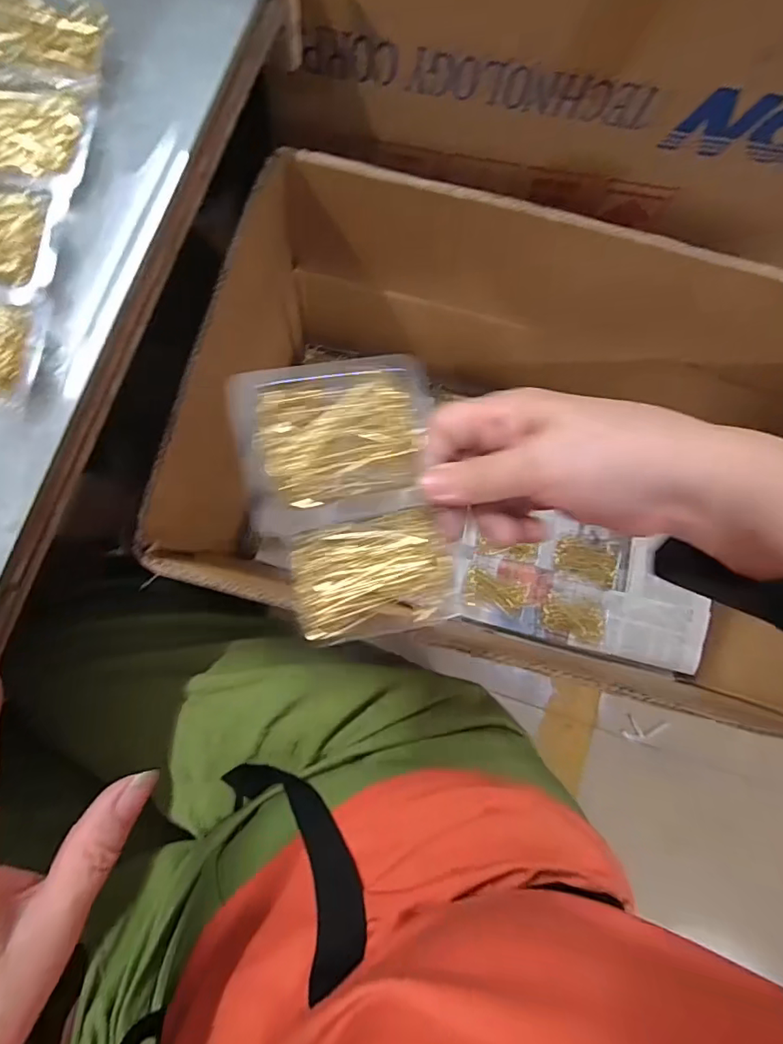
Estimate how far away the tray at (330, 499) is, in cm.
24.1
